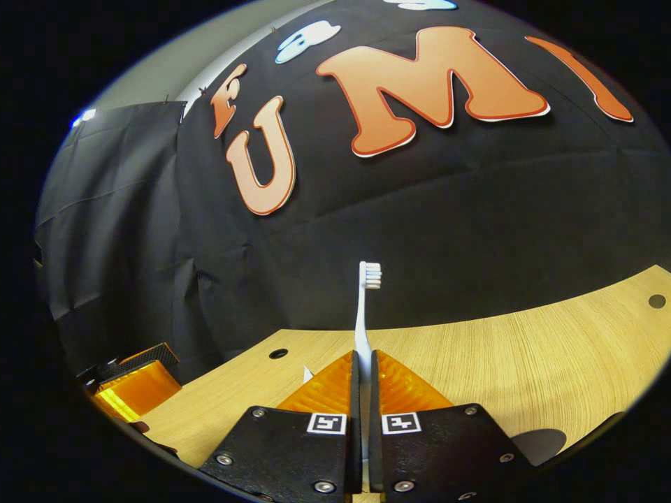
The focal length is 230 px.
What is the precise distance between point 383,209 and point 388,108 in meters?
0.211

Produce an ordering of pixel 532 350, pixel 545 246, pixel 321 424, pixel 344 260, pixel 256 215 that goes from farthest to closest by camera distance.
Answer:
pixel 256 215 > pixel 344 260 > pixel 545 246 > pixel 532 350 > pixel 321 424

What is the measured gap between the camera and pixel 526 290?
286mm

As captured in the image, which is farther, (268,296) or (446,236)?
(268,296)

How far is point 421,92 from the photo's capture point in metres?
0.260

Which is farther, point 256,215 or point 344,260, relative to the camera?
point 256,215

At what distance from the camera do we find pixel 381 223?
39.8 cm

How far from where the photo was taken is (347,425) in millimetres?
60

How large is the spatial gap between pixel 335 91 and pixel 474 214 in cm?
37.4

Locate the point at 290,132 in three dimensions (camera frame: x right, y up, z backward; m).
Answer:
(-0.109, 0.302, -0.433)

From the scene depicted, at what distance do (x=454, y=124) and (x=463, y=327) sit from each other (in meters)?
0.415

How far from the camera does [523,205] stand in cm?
25.1

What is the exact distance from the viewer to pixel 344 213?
1.414 ft

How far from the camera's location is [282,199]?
0.509 m

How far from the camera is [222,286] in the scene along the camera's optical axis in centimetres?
68.1

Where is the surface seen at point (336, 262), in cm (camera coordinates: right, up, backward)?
(0.2, -2.7, -48.5)

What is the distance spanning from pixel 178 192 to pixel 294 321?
70.3cm

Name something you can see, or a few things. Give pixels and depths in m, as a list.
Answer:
- white toothbrush (362,337): 0.146 m
